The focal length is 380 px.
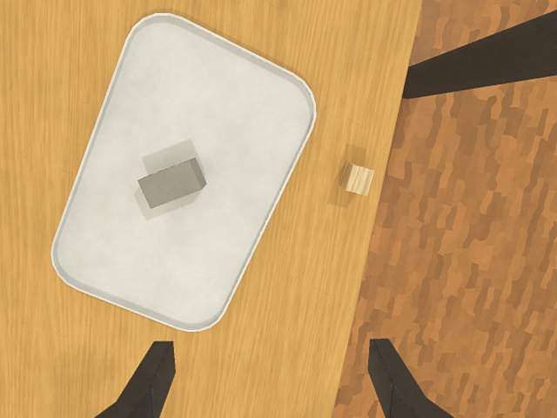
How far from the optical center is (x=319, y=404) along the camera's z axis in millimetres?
475

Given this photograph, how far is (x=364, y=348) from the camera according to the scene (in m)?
1.31

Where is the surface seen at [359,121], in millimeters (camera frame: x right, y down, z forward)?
(85, -92, 399)

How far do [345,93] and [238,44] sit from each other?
119 mm

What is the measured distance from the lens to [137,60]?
0.38 m

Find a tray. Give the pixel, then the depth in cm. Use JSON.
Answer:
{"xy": [160, 126], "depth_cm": 39.0}

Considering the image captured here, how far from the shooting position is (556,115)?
1.16 metres

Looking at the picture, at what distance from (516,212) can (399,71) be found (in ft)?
3.49

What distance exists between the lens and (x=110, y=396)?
46.2 centimetres

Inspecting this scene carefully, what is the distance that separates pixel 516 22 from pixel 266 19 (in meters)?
1.06

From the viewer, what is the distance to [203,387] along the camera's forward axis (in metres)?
0.46

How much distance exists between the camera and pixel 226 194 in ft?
1.34

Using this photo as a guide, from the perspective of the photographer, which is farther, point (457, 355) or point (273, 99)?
point (457, 355)

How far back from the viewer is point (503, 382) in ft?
4.48

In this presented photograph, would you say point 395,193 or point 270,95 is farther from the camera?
point 395,193

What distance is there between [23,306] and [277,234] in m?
0.30

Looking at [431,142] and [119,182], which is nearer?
[119,182]

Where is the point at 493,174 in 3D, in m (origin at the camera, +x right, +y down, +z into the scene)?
(0.679, -0.108, 1.193)

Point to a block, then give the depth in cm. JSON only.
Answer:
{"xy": [172, 183], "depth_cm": 36.9}
